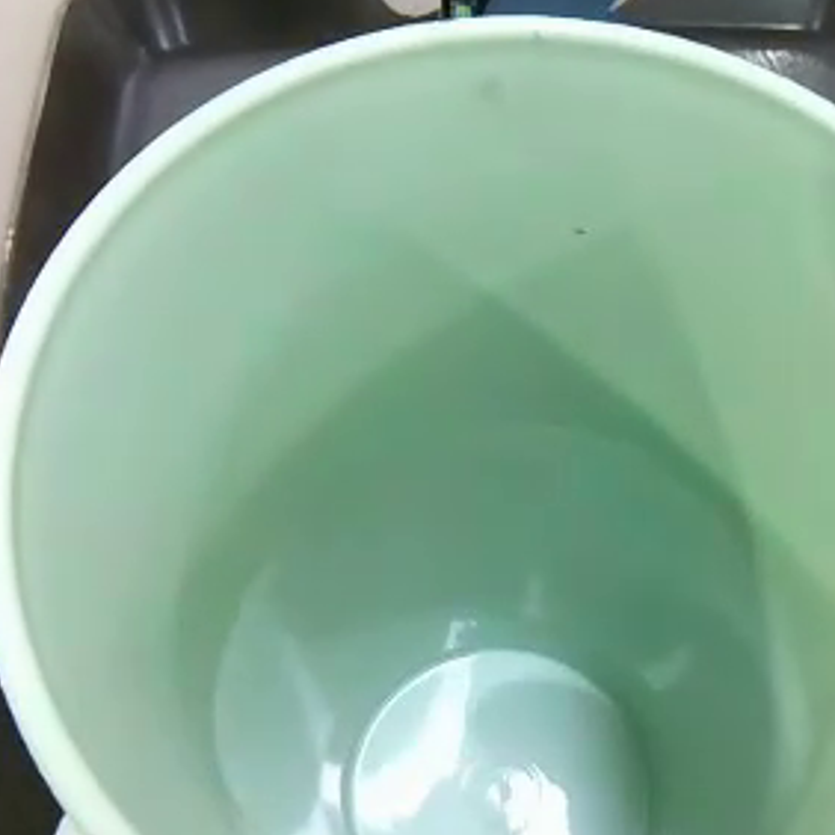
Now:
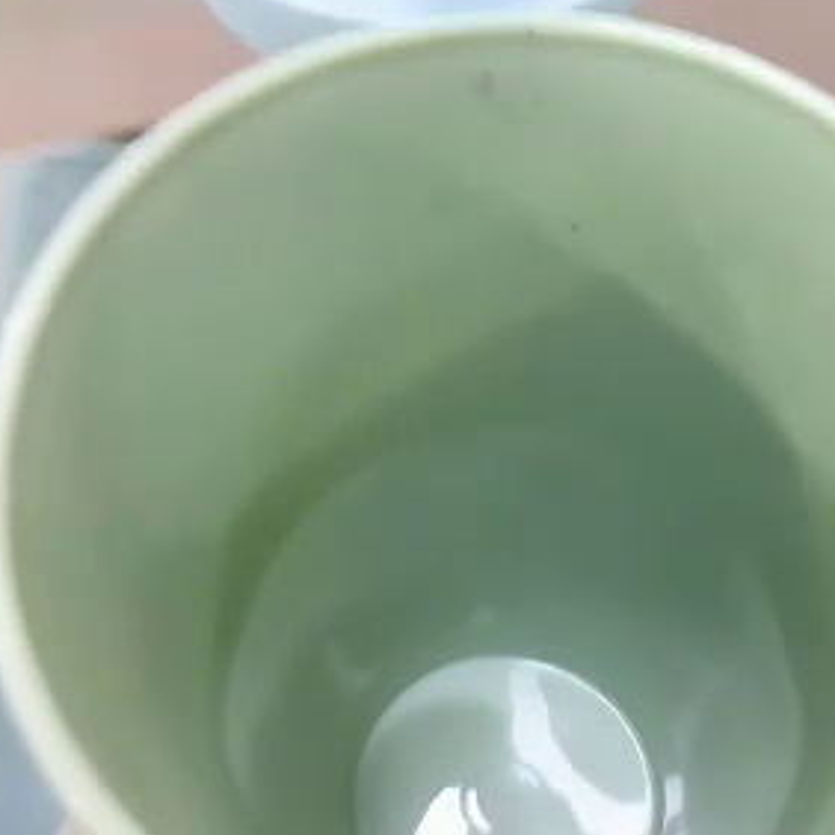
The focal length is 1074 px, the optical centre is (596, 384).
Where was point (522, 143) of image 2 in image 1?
moved
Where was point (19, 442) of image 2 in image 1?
on the gripper
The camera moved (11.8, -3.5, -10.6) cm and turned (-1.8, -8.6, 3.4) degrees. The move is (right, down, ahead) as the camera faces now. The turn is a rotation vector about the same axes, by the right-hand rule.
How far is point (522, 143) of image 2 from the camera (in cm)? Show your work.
Match in image 1: it moved, so can't triangulate
Estimated depth ≈ 11.4 cm
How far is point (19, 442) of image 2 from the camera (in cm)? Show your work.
Match in image 1: it moves with the camera, so can't triangulate
Estimated depth ≈ 7.9 cm
